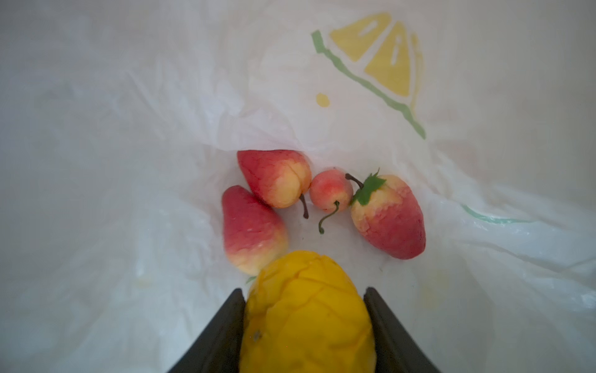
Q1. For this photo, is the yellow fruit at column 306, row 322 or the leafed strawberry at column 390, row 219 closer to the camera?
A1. The yellow fruit

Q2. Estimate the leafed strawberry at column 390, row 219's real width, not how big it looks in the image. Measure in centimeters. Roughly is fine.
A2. Roughly 6 centimeters

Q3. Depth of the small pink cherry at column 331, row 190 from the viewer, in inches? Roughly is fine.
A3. Roughly 7 inches

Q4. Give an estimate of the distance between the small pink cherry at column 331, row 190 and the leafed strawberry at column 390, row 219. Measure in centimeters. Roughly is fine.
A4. Roughly 5 centimeters

